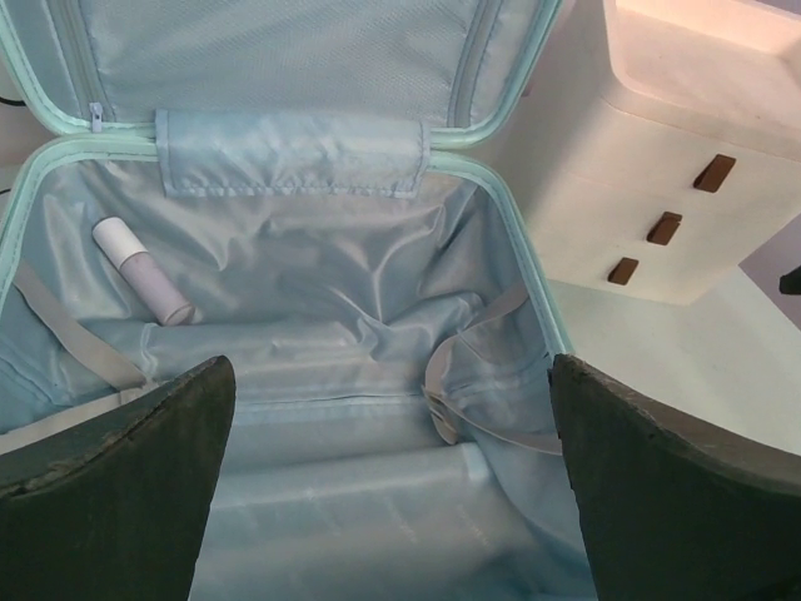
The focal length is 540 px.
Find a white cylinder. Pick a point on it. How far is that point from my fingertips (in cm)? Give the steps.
Where the fingertips would meet: pixel (392, 367), depth ≈ 14.9 cm
White cylinder: pixel (120, 244), depth ≈ 48.0 cm
Ahead = object depth - fingertip depth = 48.0 - 14.9 = 33.1 cm
Right of the fingertips ≈ -24.7 cm
Down from the fingertips ≈ -7.0 cm
Total distance = sqrt(ahead^2 + right^2 + down^2) = sqrt(33.1^2 + (-24.7)^2 + (-7.0)^2) = 41.9 cm
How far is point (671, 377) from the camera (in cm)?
60.9
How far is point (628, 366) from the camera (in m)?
0.603
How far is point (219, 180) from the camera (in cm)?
49.3
